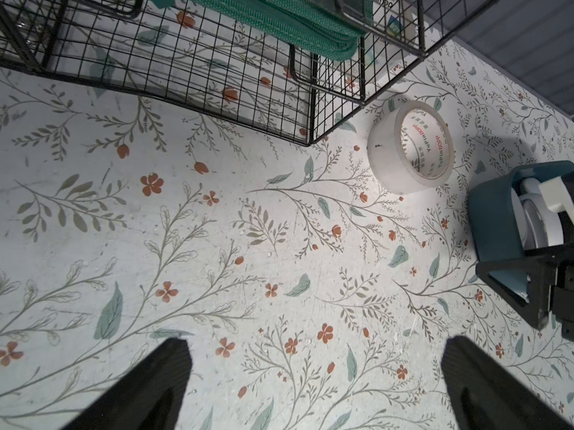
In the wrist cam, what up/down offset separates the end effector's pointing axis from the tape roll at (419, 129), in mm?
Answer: up: 3
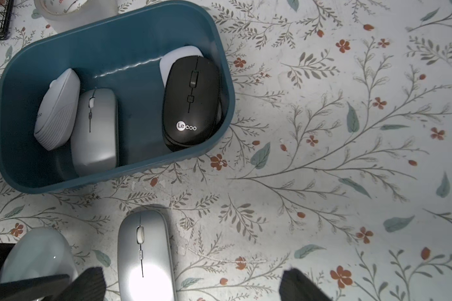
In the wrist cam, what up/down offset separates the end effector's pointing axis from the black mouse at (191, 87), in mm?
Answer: up: 47
